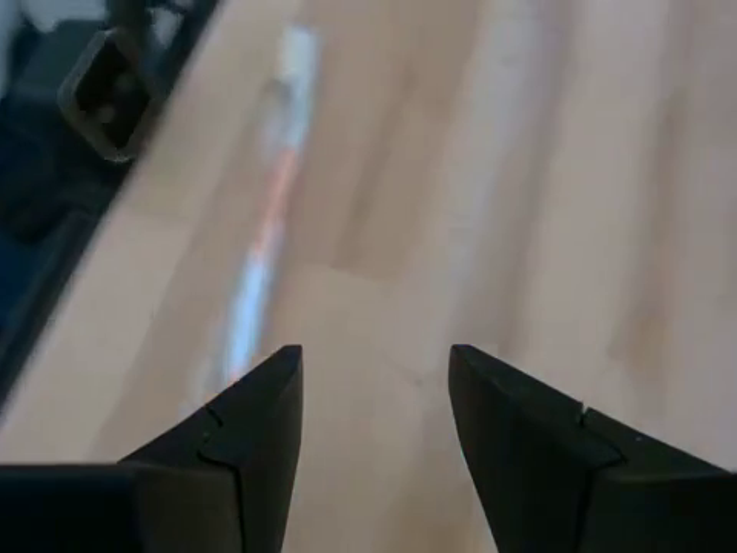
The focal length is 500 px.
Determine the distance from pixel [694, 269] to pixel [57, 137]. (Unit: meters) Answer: The distance separating pixel [694, 269] and pixel [57, 137] is roughly 0.260m.
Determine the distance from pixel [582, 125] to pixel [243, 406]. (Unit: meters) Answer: The distance separating pixel [582, 125] and pixel [243, 406] is roughly 0.202m.
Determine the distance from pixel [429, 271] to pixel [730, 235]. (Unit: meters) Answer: The distance separating pixel [429, 271] and pixel [730, 235] is roughly 0.114m.
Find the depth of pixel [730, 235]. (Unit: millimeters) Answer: From the viewpoint of this photo, pixel [730, 235] is 198mm away.
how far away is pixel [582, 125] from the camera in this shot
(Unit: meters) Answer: Pixel [582, 125] lies at roughly 0.219m from the camera.
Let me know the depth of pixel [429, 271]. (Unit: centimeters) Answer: The z-distance from the camera to pixel [429, 271] is 19.8cm.
